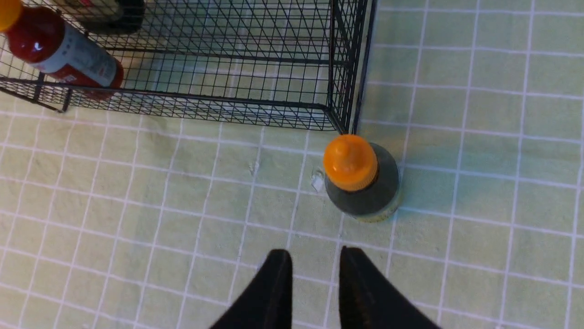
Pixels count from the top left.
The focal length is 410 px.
**Tell me the distance from the camera to the spot at pixel x=499, y=161.
A) 8.0 in
B) 14.1 in**
B

**Guess how far the spot at pixel x=317, y=293 is from the lens.
A) 14.8 in
B) 10.2 in
C) 7.0 in**
A

**Could you estimate how far the spot at pixel x=479, y=199 is from the camera?
A) 38.8 in
B) 14.0 in
C) 23.4 in
D) 64.5 in**
B

**Figure out the depth difference between the spot at pixel x=2, y=120 and the closer spot at pixel x=235, y=183
A) 10.9 in
B) 6.2 in
C) 3.6 in
D) 19.1 in**
C

**Looking at this photo, what's the depth of the spot at pixel x=4, y=287?
A) 37.0 in
B) 18.2 in**
B

**Could you estimate how far the spot at pixel x=551, y=93 is from the camera?
A) 14.2 in
B) 63.7 in
C) 135.0 in
D) 30.0 in**
A

**Between the spot at pixel x=499, y=161 and the spot at pixel x=317, y=293, what's the distance?
A) 30.8 in
B) 7.8 in
C) 61.3 in
D) 15.5 in**
B

